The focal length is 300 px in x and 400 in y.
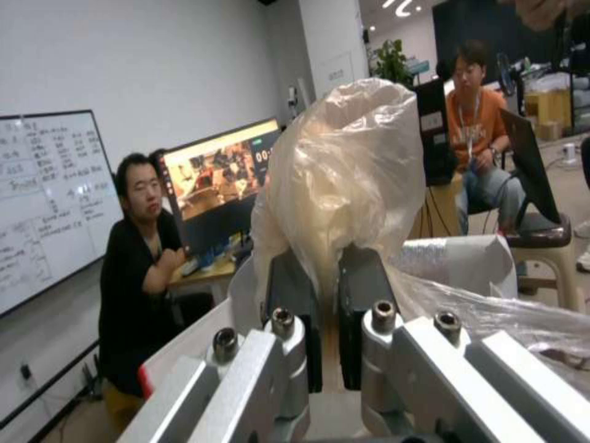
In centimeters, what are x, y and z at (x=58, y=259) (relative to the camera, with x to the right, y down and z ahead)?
(-162.4, 18.5, 205.3)

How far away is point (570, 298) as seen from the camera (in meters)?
1.191

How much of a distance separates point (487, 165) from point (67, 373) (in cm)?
315.0

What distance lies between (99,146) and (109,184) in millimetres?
237

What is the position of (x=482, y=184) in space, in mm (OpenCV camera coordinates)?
(1190, -186, 1870)

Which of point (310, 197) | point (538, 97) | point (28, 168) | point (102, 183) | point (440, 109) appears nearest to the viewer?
point (310, 197)

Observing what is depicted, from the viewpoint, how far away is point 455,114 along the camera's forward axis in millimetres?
1960

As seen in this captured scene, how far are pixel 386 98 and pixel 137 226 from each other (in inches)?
63.86

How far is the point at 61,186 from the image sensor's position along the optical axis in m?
2.107

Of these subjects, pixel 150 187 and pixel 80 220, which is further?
pixel 80 220

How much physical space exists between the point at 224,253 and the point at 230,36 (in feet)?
12.072

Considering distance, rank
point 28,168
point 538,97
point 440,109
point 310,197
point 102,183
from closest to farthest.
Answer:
point 310,197, point 440,109, point 28,168, point 102,183, point 538,97

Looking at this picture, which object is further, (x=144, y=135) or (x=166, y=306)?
(x=144, y=135)

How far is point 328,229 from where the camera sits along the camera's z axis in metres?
0.116

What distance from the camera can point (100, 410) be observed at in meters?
2.172

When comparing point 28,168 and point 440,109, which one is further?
point 28,168

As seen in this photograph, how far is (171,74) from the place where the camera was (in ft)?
10.710

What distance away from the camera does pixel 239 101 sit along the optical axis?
446.6cm

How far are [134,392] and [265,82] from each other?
4.627m

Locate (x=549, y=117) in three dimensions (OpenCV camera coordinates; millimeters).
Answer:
(2939, -916, 3395)

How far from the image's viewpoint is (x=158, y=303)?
4.970 feet

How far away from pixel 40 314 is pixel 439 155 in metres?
2.683

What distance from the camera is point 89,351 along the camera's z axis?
93.36 inches
